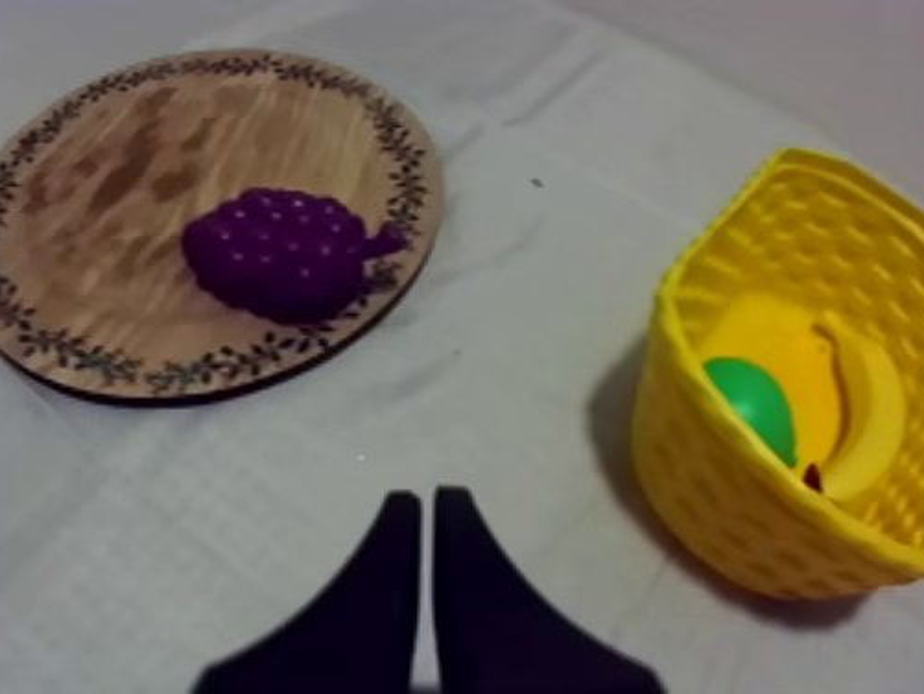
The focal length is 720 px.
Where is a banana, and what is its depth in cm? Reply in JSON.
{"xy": [871, 397], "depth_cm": 34.7}
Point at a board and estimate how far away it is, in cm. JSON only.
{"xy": [93, 183], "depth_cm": 39.7}
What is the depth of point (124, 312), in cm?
34.5
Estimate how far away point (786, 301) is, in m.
0.40
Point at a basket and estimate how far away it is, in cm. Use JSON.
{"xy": [718, 491], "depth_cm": 25.9}
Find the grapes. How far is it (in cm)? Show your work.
Position in the image: (279, 251)
Edge pixels: (266, 318), (310, 192)
Apparent span = sqrt((310 - 266)^2 + (318 - 192)^2) = 133 px
Actual span ≈ 6.4 cm
Depth = focal length * actual span / apparent span = 720 * 6.4 / 133 = 34.6 cm
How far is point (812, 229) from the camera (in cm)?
36.9
